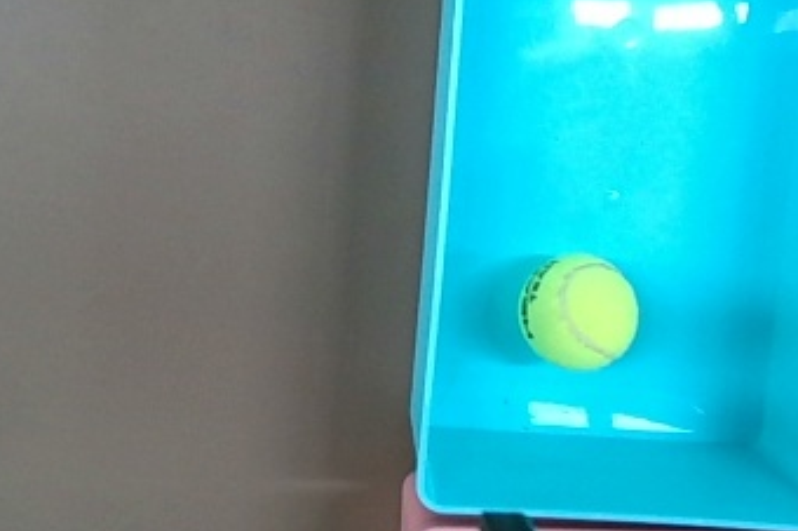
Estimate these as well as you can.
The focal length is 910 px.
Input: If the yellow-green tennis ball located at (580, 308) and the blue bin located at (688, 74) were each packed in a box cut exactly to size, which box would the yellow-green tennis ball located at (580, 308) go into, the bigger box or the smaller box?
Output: the smaller box
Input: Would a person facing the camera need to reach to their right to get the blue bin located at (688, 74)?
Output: no
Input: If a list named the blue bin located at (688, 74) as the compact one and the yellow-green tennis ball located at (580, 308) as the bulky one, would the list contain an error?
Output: yes
